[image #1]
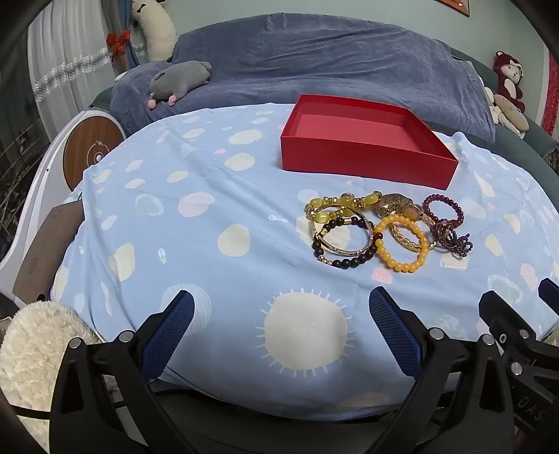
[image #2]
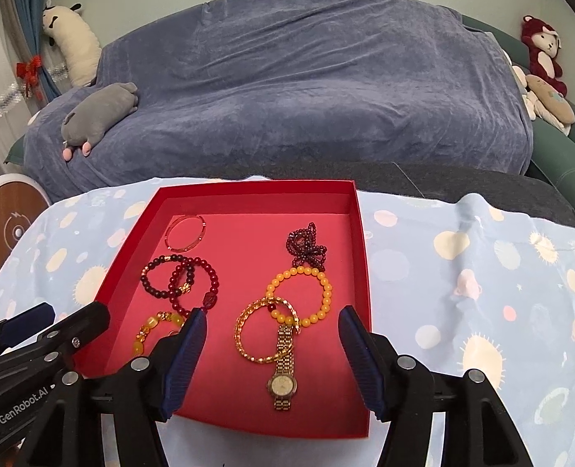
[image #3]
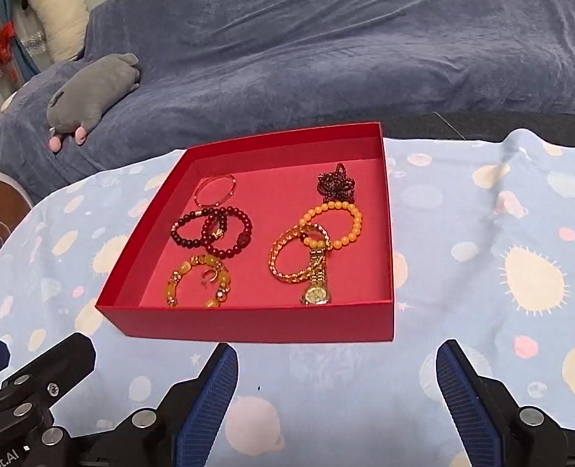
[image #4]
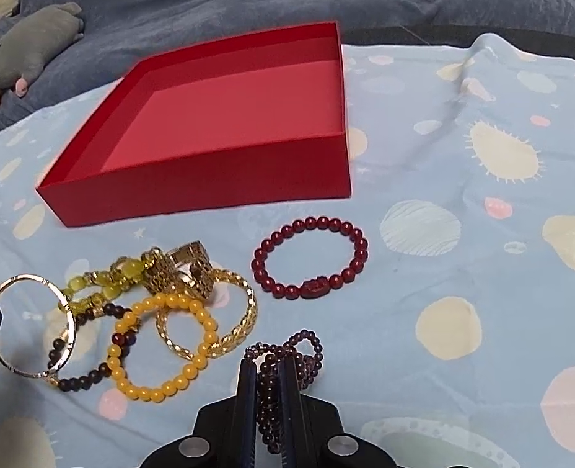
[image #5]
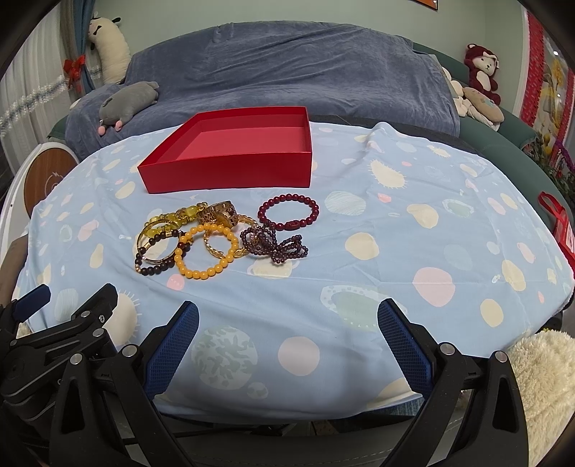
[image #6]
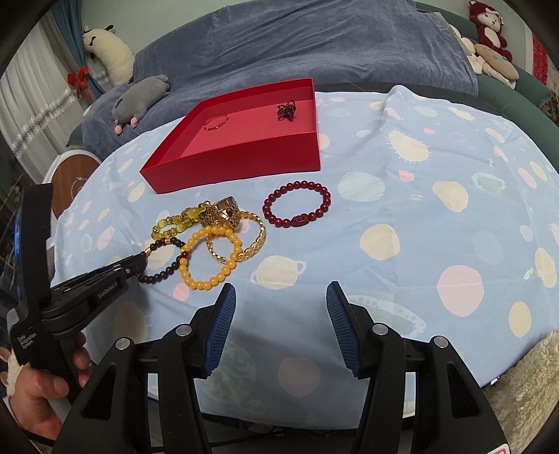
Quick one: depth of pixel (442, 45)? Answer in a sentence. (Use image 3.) Its depth is about 0.845 m.
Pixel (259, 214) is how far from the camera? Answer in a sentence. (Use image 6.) The depth is 0.213 m.
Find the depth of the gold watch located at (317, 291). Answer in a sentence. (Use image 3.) It's about 0.264 m away.
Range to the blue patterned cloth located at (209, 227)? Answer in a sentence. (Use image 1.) The blue patterned cloth located at (209, 227) sits about 0.211 m away.
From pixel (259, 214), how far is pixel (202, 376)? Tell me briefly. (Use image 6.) 0.166 m
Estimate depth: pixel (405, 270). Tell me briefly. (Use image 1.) About 0.161 m from the camera.
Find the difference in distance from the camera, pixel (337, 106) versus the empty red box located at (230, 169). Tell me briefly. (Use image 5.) About 0.587 m.
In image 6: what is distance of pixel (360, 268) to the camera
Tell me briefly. Somewhere near 0.158 m.
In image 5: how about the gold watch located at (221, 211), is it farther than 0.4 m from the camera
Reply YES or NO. NO
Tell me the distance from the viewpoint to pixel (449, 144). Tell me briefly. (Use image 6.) About 0.219 m.
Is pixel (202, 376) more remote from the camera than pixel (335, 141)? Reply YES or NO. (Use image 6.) NO
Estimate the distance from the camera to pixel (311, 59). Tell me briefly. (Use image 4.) About 0.403 m.
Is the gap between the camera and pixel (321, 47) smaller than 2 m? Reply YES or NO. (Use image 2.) YES
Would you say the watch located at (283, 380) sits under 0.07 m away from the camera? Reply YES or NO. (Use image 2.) NO
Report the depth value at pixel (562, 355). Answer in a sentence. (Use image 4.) That's 0.148 m.
